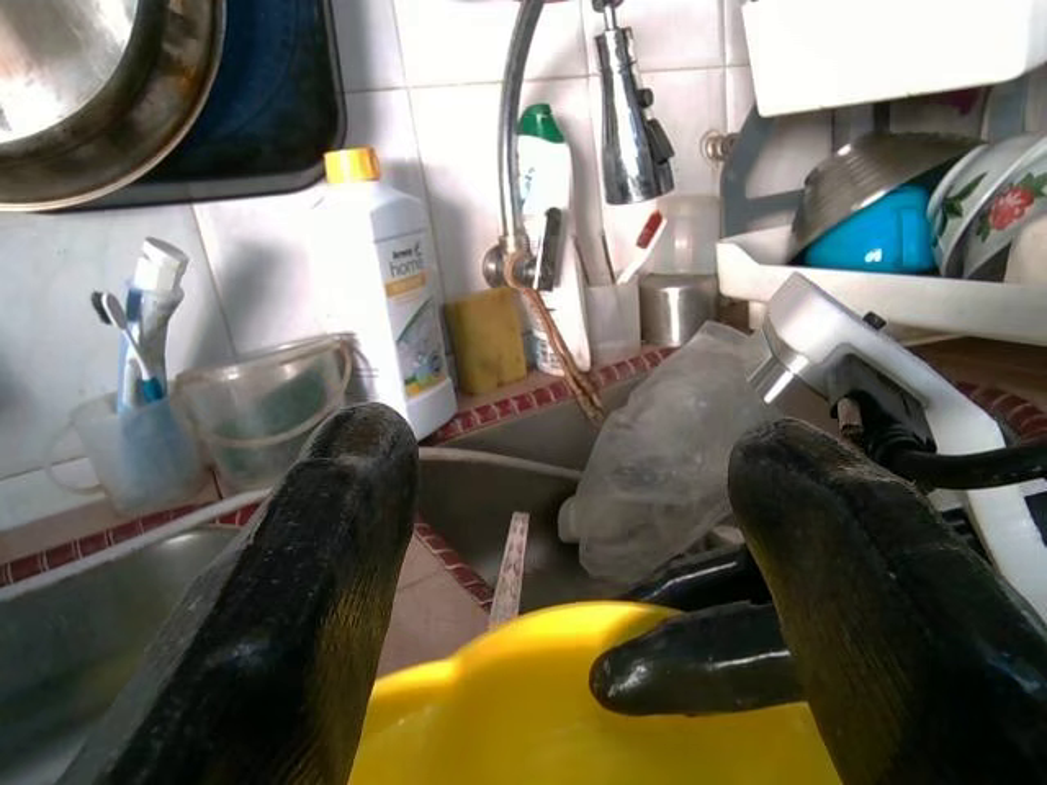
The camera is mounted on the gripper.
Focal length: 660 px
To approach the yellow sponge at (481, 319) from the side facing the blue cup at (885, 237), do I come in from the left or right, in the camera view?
Right.

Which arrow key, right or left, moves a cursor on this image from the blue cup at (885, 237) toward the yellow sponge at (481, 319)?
Left.

